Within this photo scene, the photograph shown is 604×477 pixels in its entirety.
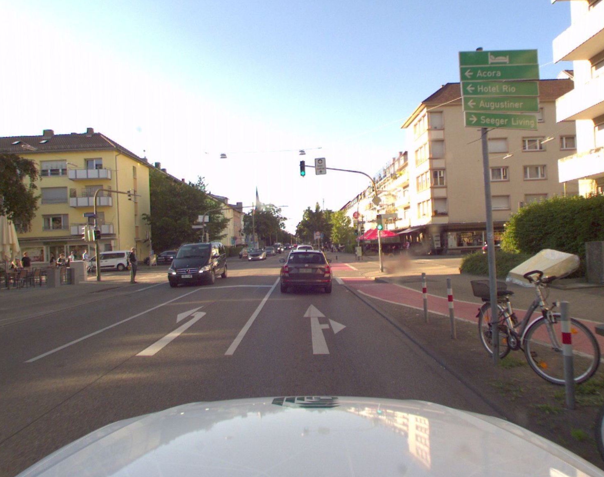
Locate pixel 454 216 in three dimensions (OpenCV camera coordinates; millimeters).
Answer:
(14672, -2045, 38969)

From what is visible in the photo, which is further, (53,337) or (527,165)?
(527,165)

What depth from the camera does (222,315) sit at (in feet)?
29.8

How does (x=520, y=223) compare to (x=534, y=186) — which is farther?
(x=534, y=186)

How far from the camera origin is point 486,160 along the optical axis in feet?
128

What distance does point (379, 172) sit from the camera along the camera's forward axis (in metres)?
65.2

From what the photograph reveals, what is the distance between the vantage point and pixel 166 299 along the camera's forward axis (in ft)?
41.1

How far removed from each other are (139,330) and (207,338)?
1.86 meters

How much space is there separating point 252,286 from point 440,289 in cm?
711

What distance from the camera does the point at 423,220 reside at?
4171cm

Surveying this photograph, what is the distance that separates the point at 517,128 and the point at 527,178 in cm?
3925

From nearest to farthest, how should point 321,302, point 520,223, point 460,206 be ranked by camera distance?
point 321,302 → point 520,223 → point 460,206

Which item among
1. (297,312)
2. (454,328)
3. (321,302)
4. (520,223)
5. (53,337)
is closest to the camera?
(454,328)

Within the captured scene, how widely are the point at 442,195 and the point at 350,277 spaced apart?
76.0ft

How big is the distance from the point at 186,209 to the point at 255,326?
1582 inches

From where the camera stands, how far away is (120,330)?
788cm

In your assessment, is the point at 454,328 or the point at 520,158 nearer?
the point at 454,328

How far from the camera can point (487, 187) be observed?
39.0m

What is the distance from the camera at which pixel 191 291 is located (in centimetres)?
1471

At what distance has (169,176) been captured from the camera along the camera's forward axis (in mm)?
48926

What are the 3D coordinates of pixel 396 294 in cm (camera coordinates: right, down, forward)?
(282, 165, 1207)

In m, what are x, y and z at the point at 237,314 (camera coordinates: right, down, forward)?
(-1.47, 1.71, 9.14)

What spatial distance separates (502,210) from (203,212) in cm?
3125
